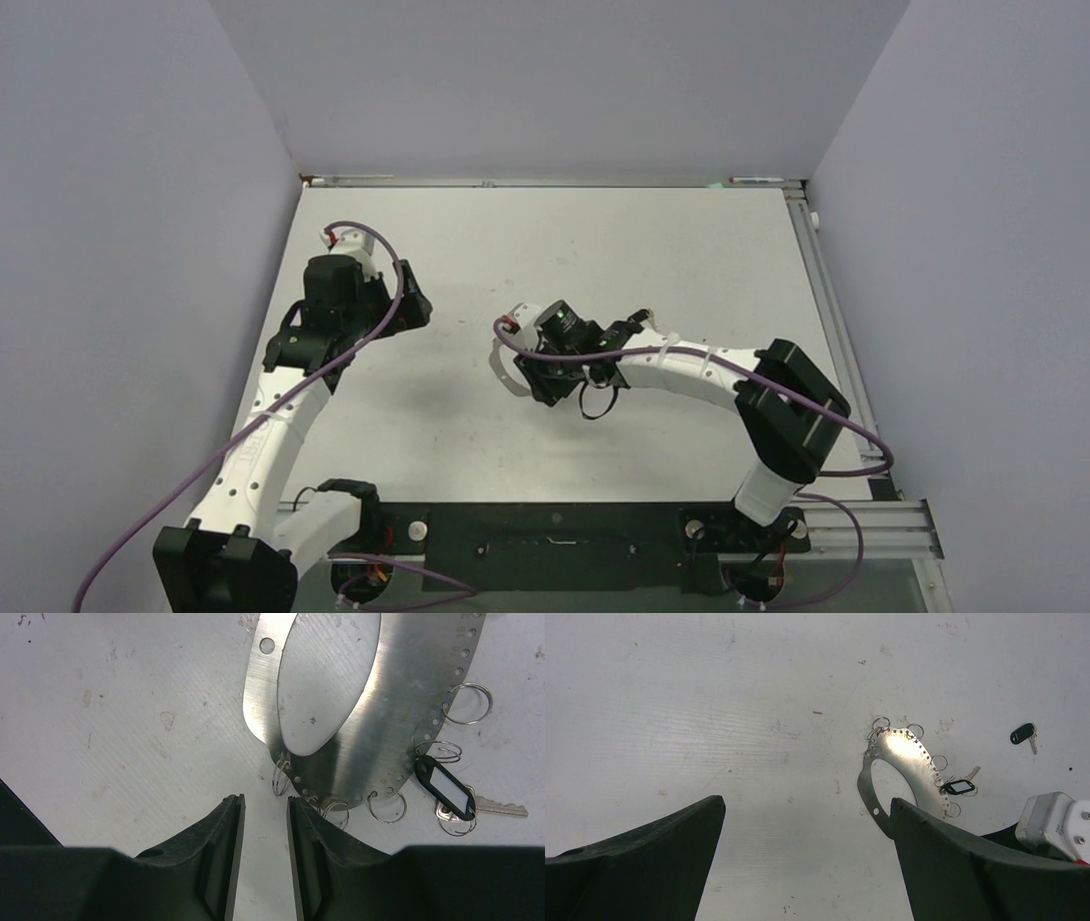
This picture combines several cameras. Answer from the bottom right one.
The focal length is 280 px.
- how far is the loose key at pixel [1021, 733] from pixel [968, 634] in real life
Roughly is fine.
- The distance is about 18 centimeters.
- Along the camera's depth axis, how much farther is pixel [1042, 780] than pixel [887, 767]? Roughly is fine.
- Just about 9 centimeters.
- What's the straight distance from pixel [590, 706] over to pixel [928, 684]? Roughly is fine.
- That's roughly 40 centimeters.
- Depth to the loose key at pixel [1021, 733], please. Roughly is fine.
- Depth: 44 centimeters.
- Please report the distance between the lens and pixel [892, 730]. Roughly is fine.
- Estimated at 37 centimeters.
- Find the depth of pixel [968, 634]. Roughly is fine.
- About 41 centimeters.
